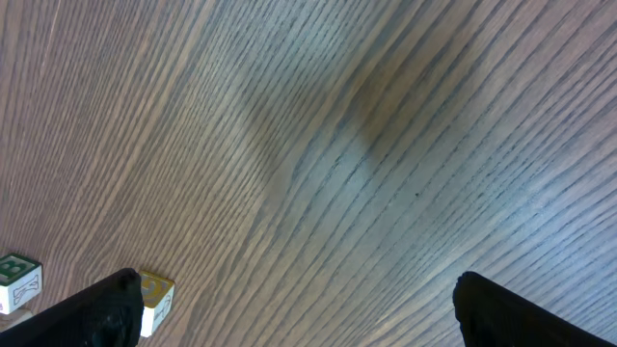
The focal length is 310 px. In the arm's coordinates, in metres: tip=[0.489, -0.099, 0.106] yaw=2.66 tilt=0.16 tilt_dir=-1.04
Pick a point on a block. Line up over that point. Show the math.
Block: at (20, 269)
Where the gripper would land: (329, 169)
Gap right in the picture ~ -0.253 m
Gap up in the picture ~ -0.099 m
Picture right, in the arm's axes = (cos(yaw), sin(yaw)) = (cos(2.66), sin(2.66)) = (-0.886, 0.463)
Picture up, in the arm's axes = (-sin(yaw), cos(yaw)) = (-0.463, -0.886)
Move = gap right * picture right + gap up * picture up = -0.253 * (-0.886, 0.463) + (-0.099) * (-0.463, -0.886) = (0.270, -0.029) m
Target = tip + move = (0.489, -0.099) + (0.270, -0.029) = (0.759, -0.128) m
Length of the move = sqrt(0.270**2 + (-0.029)**2) = 0.272 m
Lined up already (within 0.02 m)? 0.272 >= 0.02, so no
